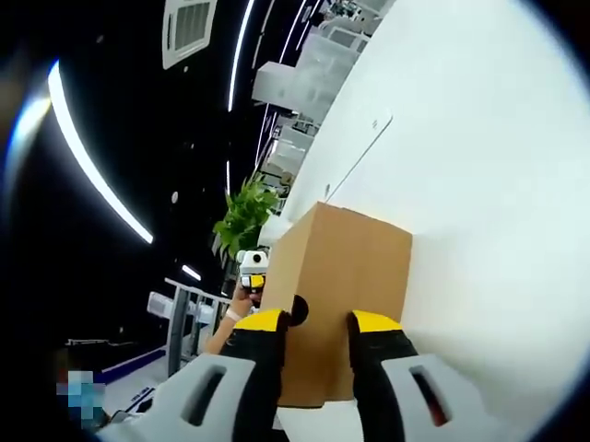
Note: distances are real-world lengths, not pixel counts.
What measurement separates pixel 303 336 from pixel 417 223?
5.30 inches

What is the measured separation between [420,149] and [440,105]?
0.059 m

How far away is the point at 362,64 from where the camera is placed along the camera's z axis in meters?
0.461

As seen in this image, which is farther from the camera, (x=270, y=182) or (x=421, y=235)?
(x=270, y=182)

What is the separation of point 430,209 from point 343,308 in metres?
0.112

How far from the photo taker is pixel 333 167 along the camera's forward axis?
0.491 metres

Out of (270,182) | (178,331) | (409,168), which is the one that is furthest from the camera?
(270,182)

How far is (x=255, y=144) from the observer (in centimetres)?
532.8

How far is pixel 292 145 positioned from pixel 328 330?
6.155ft

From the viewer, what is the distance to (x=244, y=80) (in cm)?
374.7

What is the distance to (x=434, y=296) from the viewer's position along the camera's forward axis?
11.6 cm

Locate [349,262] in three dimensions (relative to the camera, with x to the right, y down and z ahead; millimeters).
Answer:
(26, 24, 121)

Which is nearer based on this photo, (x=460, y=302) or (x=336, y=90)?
(x=460, y=302)

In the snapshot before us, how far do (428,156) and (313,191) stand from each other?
49.4cm

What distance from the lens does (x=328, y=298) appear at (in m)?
0.111

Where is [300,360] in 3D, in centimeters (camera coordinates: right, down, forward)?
(-0.6, 8.3, 9.7)

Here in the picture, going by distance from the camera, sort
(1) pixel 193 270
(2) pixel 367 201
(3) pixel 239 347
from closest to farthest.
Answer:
(3) pixel 239 347 → (2) pixel 367 201 → (1) pixel 193 270

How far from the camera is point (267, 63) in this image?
3920 millimetres

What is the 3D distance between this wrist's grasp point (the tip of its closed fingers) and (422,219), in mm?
111

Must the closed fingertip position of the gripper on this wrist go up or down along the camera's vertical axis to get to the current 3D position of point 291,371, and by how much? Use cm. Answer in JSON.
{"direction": "down", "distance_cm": 3.5}

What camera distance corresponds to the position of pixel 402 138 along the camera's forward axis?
0.683 ft

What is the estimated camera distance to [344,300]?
0.374ft

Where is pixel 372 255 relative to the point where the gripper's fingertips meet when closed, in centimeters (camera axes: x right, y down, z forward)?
(3.3, -3.4, 0.1)

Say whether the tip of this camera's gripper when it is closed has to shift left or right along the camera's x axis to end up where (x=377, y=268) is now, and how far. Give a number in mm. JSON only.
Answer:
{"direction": "right", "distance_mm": 36}

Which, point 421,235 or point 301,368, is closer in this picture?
point 301,368

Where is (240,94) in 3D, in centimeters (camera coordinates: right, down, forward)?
(-175.3, -331.6, 386.8)

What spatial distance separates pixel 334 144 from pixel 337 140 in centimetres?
3.2
